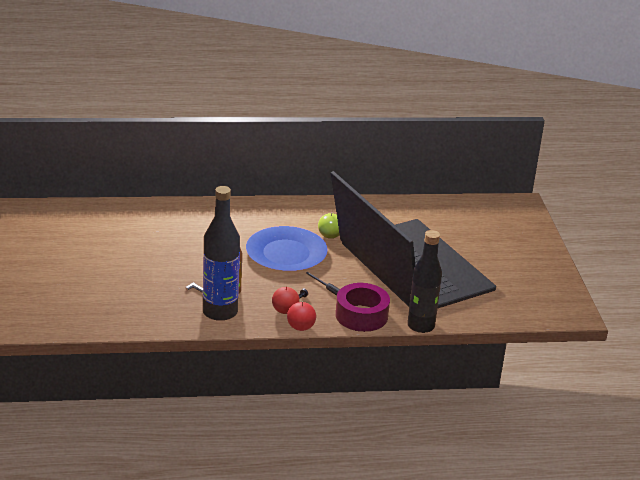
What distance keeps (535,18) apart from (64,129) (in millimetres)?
2852

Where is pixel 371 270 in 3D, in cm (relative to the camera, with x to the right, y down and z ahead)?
(11.7, 6.9, 298.1)

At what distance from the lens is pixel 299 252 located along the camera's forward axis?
3.027 m

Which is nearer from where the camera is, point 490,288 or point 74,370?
point 490,288

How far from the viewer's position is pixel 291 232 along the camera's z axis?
3.083m

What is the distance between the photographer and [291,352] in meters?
3.618

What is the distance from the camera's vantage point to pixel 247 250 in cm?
299.9

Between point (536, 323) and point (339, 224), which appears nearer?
point (536, 323)

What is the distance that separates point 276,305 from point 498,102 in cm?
275.4

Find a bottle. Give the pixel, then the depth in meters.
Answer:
(221,262), 2.713 meters

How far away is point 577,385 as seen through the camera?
12.495 feet

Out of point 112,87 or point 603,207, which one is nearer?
point 603,207

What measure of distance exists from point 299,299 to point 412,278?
0.247 metres

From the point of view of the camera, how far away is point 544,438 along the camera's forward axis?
360.2 centimetres

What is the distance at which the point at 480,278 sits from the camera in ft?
9.735

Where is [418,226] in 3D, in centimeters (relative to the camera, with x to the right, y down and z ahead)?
(23.5, -3.2, 313.9)

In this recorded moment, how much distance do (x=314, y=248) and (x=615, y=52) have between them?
112.25 inches

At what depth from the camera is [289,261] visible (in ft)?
9.821
